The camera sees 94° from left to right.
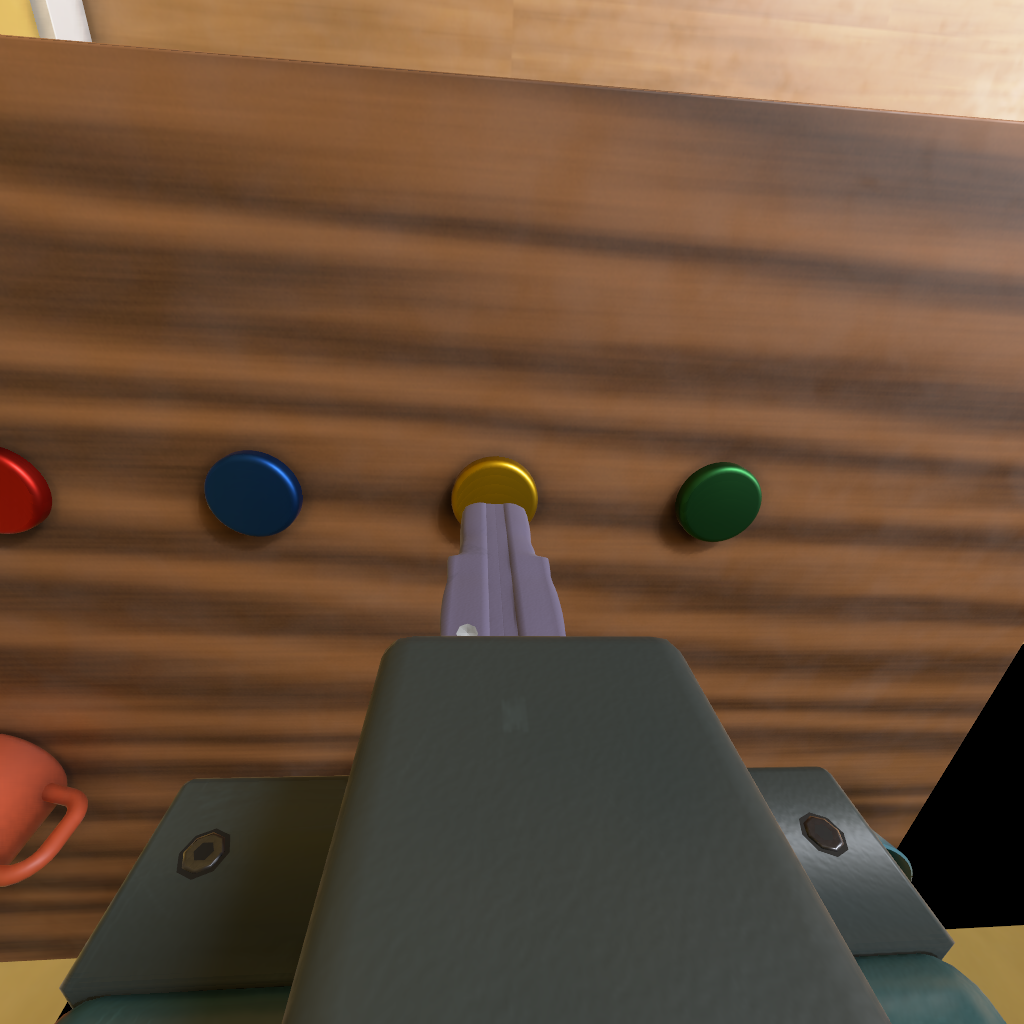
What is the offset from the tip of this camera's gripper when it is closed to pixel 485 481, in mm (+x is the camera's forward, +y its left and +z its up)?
(109, 9, 22)

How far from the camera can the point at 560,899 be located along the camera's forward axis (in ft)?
0.092

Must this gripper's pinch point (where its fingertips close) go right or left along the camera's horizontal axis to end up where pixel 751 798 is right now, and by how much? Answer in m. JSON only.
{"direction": "right", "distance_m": 0.024}

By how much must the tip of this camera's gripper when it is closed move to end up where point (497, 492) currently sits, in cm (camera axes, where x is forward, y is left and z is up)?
(11.3, 0.2, 1.6)

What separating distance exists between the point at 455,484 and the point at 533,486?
0.046m

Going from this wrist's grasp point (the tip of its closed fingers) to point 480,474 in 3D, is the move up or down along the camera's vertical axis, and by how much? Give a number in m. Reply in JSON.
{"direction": "up", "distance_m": 0.026}

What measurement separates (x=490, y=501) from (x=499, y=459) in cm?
2.6

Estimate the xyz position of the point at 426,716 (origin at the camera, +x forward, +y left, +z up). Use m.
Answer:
(0.040, 0.007, -0.017)

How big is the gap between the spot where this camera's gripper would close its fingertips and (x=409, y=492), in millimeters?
132

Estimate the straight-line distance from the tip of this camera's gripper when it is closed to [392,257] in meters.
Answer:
0.155

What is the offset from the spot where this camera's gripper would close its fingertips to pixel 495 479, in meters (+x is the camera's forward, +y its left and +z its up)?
(0.109, 0.003, 0.023)

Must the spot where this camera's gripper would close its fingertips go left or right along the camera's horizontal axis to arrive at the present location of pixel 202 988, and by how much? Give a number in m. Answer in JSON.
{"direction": "left", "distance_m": 0.020}

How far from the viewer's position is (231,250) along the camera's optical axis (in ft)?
0.755

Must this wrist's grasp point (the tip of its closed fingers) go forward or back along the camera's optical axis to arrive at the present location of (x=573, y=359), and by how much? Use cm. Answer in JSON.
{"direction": "forward", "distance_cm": 9.3}

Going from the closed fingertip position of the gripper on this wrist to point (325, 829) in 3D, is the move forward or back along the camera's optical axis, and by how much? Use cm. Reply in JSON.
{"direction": "back", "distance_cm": 11.6}

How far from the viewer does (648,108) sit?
0.217 meters

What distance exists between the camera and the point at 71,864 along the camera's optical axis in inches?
16.15

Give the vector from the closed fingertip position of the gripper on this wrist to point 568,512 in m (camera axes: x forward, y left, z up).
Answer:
(0.131, -0.042, 0.004)

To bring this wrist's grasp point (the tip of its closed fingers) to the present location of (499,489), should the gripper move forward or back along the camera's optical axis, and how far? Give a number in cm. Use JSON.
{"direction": "forward", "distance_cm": 11.2}

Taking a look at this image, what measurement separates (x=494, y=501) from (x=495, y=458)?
0.025 metres
